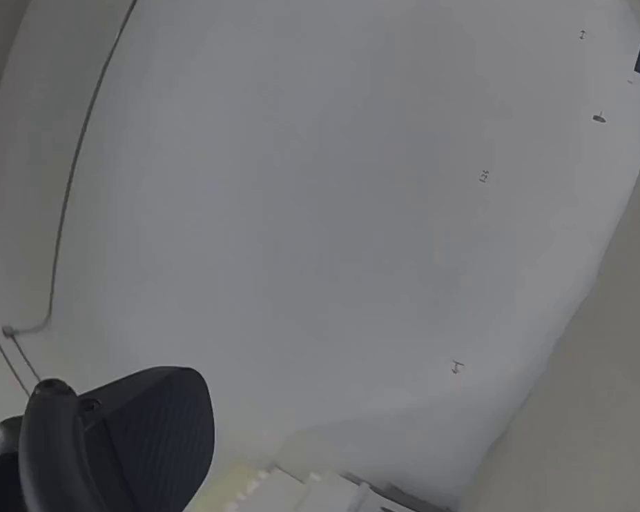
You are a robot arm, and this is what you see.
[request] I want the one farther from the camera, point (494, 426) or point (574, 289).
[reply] point (494, 426)
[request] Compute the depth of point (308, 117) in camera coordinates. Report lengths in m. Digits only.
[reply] 1.45
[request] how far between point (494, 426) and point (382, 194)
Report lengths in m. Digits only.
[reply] 0.94
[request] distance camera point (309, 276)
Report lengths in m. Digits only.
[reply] 1.51
